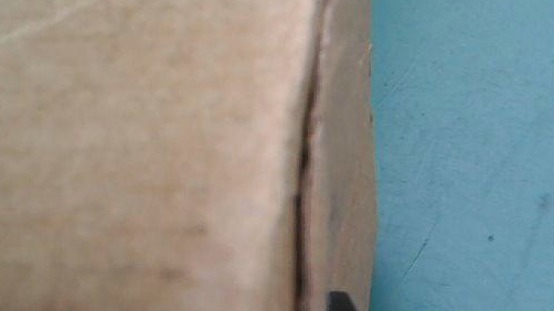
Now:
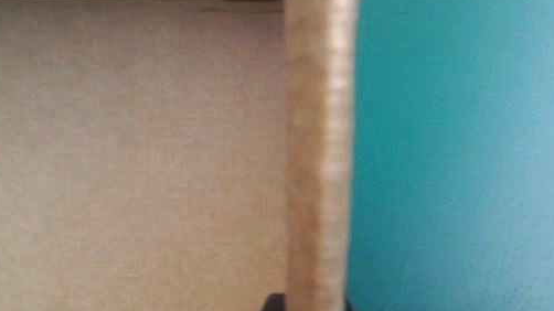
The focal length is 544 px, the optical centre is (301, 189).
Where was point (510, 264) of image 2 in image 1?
[396, 47]
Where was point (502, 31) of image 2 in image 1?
out of view
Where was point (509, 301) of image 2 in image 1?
[392, 84]
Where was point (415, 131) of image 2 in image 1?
out of view
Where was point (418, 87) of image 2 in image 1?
out of view
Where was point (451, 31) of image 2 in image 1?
out of view
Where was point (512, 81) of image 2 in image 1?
out of view
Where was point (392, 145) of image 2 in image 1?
out of view
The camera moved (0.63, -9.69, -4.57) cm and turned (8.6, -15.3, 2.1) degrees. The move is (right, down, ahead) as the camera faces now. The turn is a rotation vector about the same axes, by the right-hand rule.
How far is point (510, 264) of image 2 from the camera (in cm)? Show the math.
Same point in image 1: (396, 47)
Lens distortion: small
With the camera's turn undone = (396, 47) rotated by (-8.6, 15.3, -2.1) degrees = (548, 117)
Parallax in y = 117 - 264 = -147 px
Pixels from centre = 117 - 189 = -72 px
Depth = (focal length × move down - pixels from centre × move ahead) / parallax = (544 × (-9.69) - (-72) × (-4.57)) / (-147) = (-5271.36 - 329.04) / (-147) = -5600.4 / (-147) = 38.1 cm
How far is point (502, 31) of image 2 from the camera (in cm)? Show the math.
Same point in image 1: out of view, so can't triangulate
Estimated depth ≈ 46.1 cm
